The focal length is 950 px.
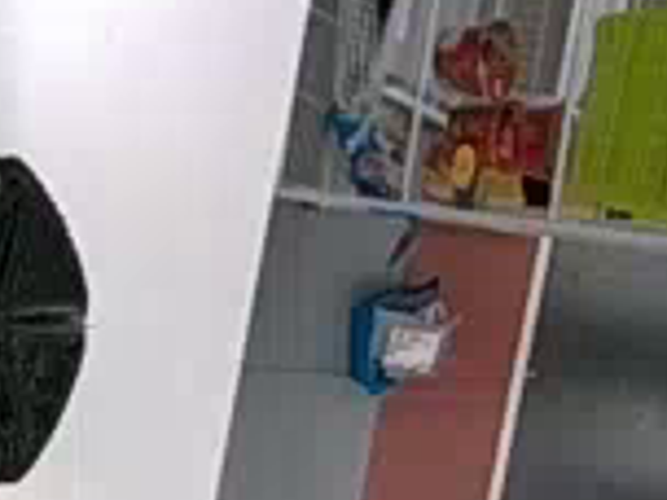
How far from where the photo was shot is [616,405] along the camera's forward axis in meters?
4.137

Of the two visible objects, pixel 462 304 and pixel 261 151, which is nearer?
pixel 261 151

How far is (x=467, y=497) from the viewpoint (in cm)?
298.8

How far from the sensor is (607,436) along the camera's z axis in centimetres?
407.7

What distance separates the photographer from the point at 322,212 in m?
2.119

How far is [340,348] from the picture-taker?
88.99 inches

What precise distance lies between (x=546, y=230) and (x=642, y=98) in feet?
0.829

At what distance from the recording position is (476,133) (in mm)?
1683

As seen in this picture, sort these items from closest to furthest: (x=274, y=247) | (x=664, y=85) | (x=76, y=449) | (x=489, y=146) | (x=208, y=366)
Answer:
1. (x=76, y=449)
2. (x=208, y=366)
3. (x=664, y=85)
4. (x=489, y=146)
5. (x=274, y=247)

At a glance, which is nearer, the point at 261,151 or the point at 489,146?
the point at 261,151

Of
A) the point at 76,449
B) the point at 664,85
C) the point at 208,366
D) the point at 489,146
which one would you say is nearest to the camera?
the point at 76,449

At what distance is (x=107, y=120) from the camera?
550 millimetres

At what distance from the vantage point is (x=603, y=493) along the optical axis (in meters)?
4.153

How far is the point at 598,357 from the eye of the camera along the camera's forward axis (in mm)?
3861

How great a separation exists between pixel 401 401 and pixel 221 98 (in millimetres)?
2101

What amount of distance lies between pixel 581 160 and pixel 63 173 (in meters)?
1.146

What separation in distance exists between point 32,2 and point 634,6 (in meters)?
1.904

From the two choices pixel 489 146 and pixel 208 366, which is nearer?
pixel 208 366

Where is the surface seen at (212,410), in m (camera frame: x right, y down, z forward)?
(-0.081, 0.110, 0.652)

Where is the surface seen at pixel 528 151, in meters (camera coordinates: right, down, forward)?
(0.343, -0.170, 1.651)

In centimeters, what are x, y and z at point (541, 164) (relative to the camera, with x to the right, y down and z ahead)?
(36.4, -14.7, 164.0)

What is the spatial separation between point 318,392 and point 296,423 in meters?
0.099

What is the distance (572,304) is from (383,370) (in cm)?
144.6
